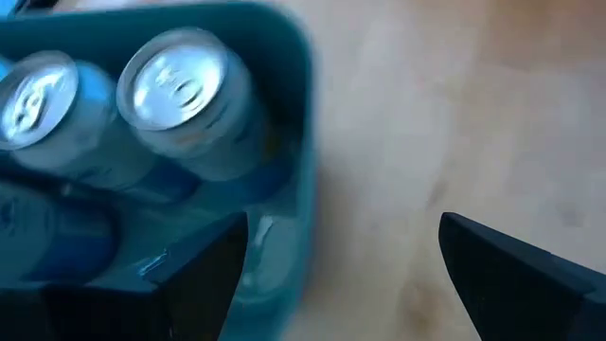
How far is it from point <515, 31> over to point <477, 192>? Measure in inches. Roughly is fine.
Straight line: 6 inches.
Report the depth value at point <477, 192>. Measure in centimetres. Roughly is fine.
It's 23 centimetres away.
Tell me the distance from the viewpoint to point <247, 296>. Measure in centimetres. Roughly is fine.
Close to 23 centimetres.
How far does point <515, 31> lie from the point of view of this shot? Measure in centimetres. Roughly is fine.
Roughly 26 centimetres.
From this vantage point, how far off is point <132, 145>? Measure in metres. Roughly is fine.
I'd say 0.18 metres.
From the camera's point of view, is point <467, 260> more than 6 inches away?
No.
